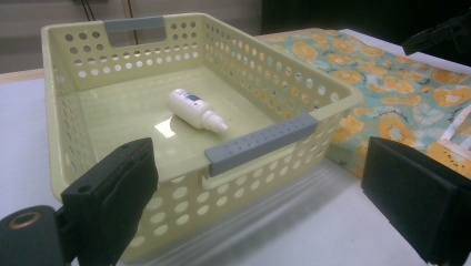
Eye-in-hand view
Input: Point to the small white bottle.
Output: x=196, y=109
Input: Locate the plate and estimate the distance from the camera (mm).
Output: This image doesn't seem to have a plate in it.
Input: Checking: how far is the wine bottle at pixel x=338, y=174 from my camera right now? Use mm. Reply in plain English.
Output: This photo doesn't show any wine bottle.
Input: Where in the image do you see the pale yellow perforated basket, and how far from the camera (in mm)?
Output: x=278, y=92, 272 millimetres
